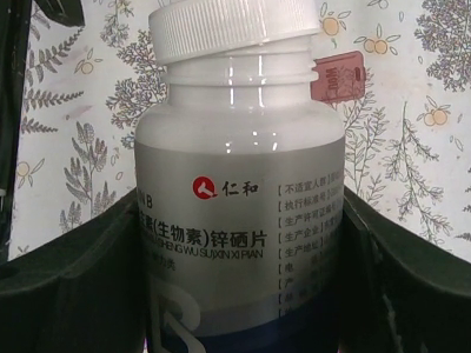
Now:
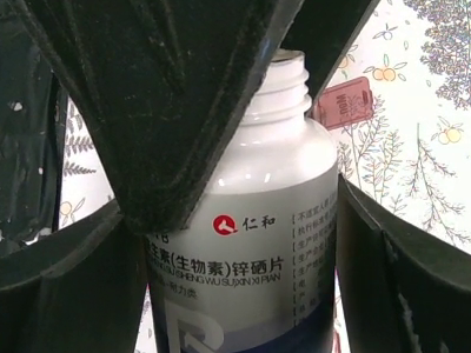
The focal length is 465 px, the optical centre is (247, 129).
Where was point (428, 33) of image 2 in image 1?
[425, 5]
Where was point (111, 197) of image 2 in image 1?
[75, 160]
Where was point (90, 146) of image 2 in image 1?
[51, 102]
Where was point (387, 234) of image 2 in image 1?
on the gripper
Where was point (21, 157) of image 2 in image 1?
out of view
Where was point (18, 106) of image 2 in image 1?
out of view
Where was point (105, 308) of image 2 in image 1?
on the gripper
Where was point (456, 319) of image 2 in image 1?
on the gripper
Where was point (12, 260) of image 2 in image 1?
on the gripper
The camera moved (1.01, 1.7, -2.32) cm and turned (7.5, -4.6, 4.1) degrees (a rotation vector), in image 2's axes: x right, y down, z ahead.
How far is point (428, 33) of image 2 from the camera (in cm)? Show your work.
Match in image 1: (425, 5)
Lens distortion: small
Corrected for the turn = (425, 5) rotated by (-7.5, 4.6, -4.1) degrees = (456, 52)
Shift in x = 456 - 428 = 28 px
Pixels from centre = 456 - 247 = 209 px
Depth = (focal length · move right - pixels from centre · move ahead) / shift = (465 · 1.01 - 209 · (-2.32)) / 28 = (469.65 - (-484.88)) / 28 = 954.53 / 28 = 34.1 cm
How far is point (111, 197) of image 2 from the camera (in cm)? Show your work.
Match in image 1: (75, 160)
Lens distortion: small
Corrected for the turn = (75, 160) rotated by (-7.5, 4.6, -4.1) degrees = (118, 231)
Shift in y = 231 - 197 = 34 px
Pixels from centre = 231 - 129 = 102 px
Depth = (focal length · move down - pixels from centre · move ahead) / shift = (465 · 1.7 - 102 · (-2.32)) / 34 = (790.5 - (-236.64)) / 34 = 1027.14 / 34 = 30.2 cm
